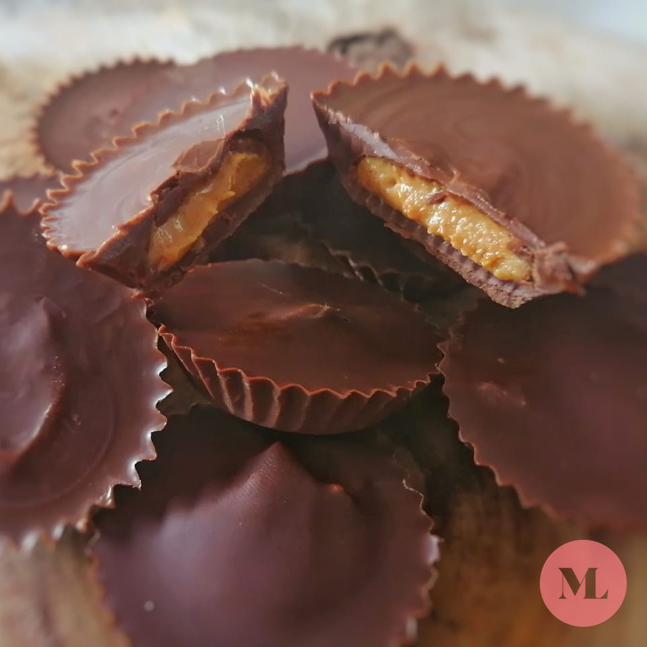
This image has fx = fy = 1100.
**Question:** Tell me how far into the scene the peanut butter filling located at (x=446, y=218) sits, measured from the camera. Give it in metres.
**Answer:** 0.158 m

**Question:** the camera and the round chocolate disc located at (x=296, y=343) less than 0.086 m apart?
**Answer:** nope

